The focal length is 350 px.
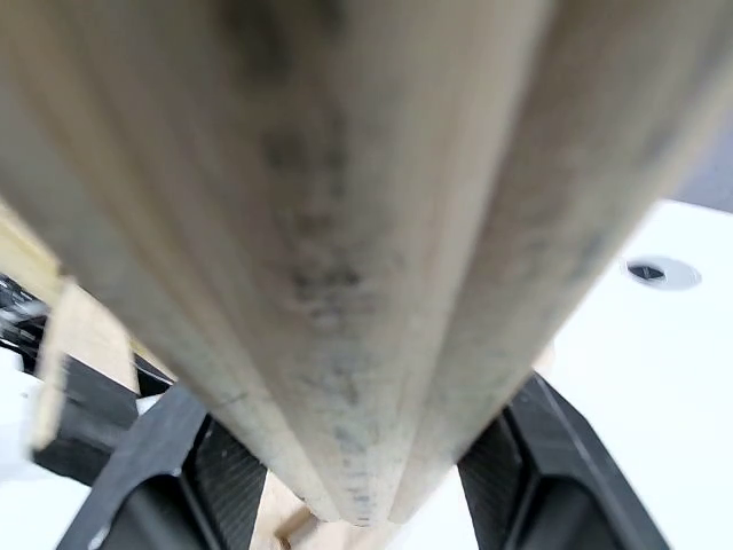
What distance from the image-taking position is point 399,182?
0.03m

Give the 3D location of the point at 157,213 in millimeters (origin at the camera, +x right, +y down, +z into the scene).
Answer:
(-22, -9, 37)

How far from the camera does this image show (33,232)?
0.125ft

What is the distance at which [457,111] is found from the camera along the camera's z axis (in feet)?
0.10

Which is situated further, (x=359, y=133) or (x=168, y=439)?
(x=168, y=439)

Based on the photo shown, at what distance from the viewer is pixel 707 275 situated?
29.9 cm

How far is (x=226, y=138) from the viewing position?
32 mm

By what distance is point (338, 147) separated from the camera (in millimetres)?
32

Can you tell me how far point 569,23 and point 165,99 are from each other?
3.5cm

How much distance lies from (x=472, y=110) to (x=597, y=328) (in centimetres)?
30.7

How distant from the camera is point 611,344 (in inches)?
10.39

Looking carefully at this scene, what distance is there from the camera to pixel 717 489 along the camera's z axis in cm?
17.9

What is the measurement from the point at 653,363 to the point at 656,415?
0.145ft

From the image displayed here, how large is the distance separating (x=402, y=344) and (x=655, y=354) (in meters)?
0.29

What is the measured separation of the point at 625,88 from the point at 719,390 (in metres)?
0.29

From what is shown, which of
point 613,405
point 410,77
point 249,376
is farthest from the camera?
point 613,405

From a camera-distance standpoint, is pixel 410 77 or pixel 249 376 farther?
pixel 249 376

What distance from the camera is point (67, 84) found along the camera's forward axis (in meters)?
0.03

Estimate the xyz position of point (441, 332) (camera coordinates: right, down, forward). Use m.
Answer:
(0.010, 0.005, 0.046)

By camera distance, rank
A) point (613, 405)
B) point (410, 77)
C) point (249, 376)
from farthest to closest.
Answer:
point (613, 405) > point (249, 376) > point (410, 77)

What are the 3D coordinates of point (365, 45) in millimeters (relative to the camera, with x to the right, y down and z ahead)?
(0, -19, 27)
